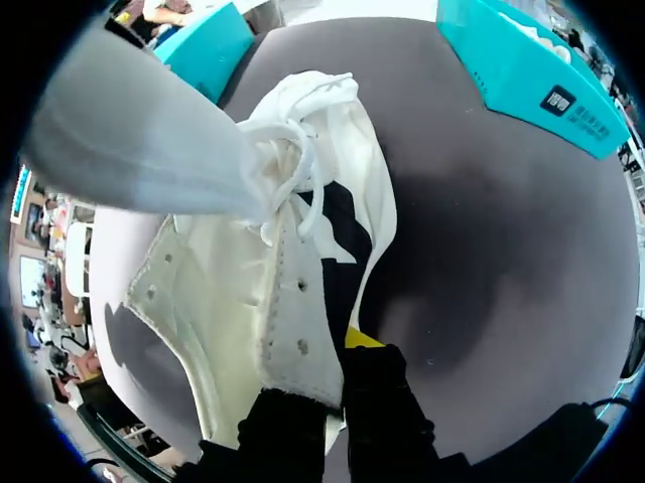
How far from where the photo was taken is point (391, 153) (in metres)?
0.20

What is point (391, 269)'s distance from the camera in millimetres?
183

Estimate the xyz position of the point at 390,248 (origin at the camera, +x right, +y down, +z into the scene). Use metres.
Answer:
(0.048, 0.000, 0.186)

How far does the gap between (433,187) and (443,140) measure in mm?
64

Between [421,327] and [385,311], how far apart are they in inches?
1.50

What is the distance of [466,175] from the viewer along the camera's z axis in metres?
0.18

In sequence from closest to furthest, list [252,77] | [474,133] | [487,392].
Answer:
1. [487,392]
2. [474,133]
3. [252,77]

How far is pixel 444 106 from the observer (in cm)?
19.4

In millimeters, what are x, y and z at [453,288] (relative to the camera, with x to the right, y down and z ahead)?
(107, 37, 172)

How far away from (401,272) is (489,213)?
0.370ft

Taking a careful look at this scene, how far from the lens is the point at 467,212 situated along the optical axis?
0.18 meters

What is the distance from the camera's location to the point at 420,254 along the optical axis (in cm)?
18.1

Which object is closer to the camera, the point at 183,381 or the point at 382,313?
the point at 382,313

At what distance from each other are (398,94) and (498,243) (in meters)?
0.21

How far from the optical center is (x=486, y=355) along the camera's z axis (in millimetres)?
155

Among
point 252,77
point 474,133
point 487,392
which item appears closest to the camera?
point 487,392

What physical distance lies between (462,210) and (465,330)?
11.6 centimetres

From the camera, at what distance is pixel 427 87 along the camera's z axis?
0.20 m

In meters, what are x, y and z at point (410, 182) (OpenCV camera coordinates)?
(0.072, -0.063, 0.190)

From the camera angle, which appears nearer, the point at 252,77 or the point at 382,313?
the point at 382,313

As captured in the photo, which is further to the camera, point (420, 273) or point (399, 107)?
point (399, 107)

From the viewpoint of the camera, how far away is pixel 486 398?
0.14 metres

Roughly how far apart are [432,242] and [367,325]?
96 mm
